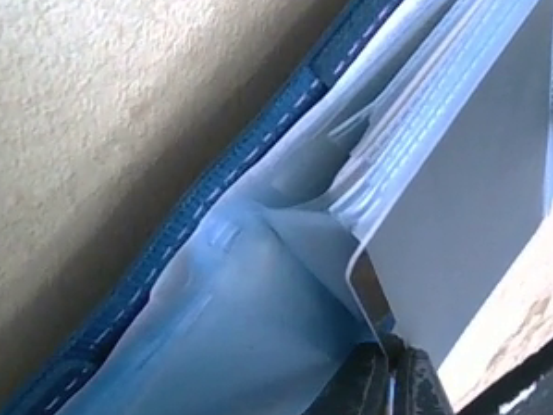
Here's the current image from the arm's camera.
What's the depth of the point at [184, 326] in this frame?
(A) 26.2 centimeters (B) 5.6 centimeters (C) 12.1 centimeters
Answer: C
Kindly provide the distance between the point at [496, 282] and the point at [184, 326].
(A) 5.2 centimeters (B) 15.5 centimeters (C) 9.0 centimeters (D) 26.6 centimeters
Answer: C
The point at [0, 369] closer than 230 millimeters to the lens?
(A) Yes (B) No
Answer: A
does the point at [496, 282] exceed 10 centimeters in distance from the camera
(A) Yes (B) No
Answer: A
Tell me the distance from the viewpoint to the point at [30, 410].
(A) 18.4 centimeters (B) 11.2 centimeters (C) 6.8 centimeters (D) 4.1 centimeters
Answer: B
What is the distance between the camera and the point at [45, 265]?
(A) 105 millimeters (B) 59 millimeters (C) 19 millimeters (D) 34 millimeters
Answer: A
